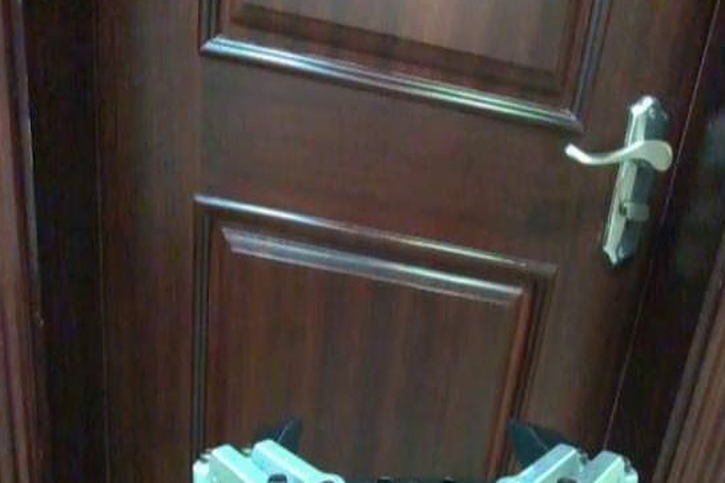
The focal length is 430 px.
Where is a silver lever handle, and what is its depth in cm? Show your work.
Position in the image: (652, 151)
Edge pixels: (568, 155), (672, 155)
Apparent size = 672 - 568 = 104 px
Actual size ≈ 11.4 cm
Distance from the camera = focal length · actual size / apparent size = 430 · 11.4 / 104 = 47.1 cm
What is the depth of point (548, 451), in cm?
15.8
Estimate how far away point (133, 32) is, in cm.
48.1
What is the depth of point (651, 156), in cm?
46.9
